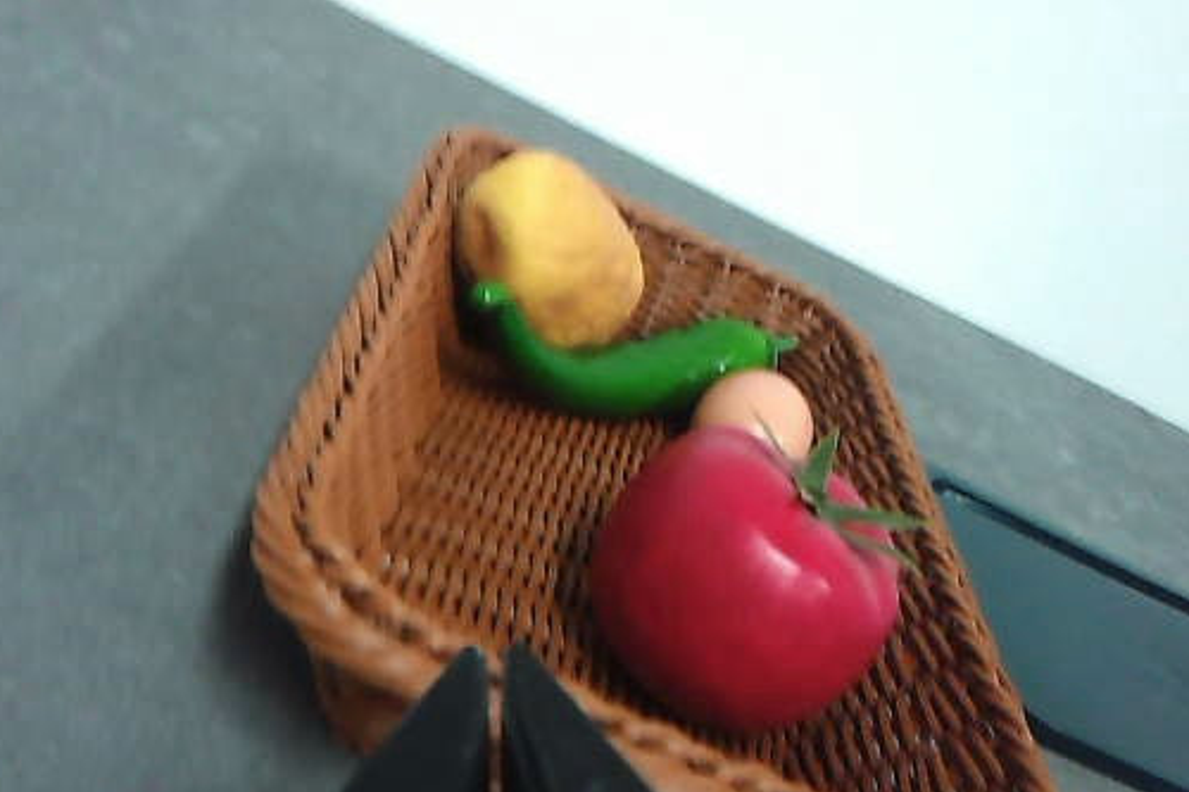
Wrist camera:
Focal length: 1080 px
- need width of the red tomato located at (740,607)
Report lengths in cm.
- 7.3 cm.
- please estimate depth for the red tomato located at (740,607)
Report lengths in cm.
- 25.7 cm.
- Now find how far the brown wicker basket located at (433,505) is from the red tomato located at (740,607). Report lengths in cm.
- 10.2 cm.
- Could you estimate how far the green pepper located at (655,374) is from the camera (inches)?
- 15.5 in.
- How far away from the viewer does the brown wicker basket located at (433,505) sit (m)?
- 0.322 m.
